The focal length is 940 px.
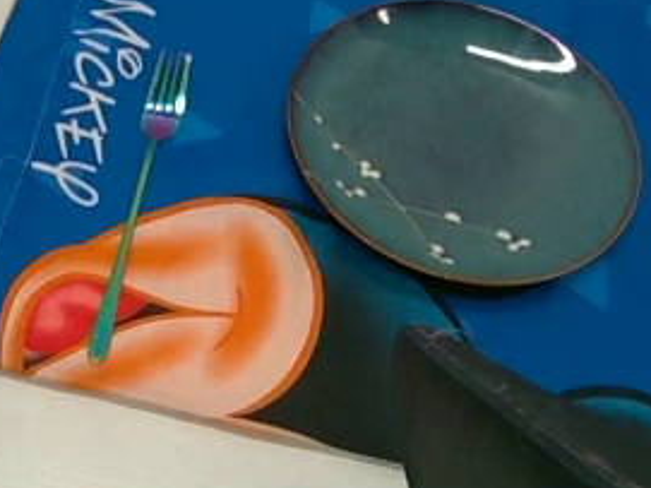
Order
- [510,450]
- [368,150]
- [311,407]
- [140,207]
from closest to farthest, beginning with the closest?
[510,450], [311,407], [140,207], [368,150]

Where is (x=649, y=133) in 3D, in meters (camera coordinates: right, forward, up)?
(0.203, 0.645, 0.071)

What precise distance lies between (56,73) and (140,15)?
75 mm

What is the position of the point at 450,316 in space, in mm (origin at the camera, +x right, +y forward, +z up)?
(67, 549, -40)

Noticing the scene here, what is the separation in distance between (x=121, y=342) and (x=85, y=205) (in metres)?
0.090

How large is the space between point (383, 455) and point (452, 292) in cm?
10.7

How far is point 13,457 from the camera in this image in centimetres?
46.1

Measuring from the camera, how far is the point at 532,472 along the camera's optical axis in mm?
101

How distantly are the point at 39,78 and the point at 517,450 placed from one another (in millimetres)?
531

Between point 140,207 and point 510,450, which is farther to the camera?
point 140,207

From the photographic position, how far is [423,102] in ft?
2.032

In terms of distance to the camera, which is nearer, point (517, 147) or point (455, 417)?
point (455, 417)

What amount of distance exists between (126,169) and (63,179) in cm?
3.8

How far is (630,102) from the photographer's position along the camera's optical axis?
65.7cm

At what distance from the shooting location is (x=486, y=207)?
0.586 metres

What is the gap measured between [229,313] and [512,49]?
0.268 metres

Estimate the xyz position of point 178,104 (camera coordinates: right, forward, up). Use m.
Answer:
(-0.092, 0.586, 0.088)

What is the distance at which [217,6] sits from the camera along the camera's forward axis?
637mm

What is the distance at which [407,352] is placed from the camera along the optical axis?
0.149 m

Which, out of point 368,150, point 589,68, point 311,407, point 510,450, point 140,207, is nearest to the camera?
point 510,450

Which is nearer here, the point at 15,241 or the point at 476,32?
the point at 15,241

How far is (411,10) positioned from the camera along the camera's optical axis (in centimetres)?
63.7

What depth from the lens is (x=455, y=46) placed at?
64.0 cm
